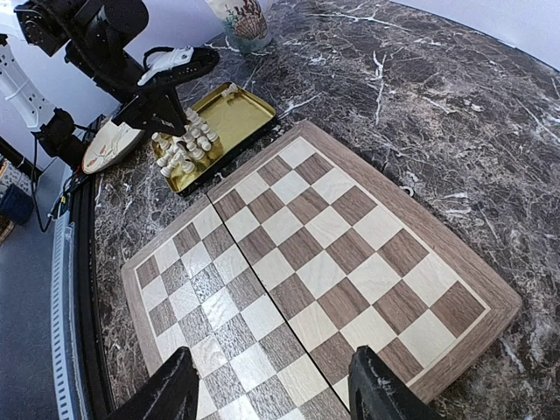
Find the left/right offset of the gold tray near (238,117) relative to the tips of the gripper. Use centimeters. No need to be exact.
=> 5 to the left
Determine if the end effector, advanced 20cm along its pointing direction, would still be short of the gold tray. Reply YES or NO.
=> YES
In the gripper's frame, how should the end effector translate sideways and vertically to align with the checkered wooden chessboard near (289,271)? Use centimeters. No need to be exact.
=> 1 to the right, 6 down
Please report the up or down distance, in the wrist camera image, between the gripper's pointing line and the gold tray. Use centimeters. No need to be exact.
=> 3 up
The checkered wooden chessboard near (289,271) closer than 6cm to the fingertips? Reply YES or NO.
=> NO
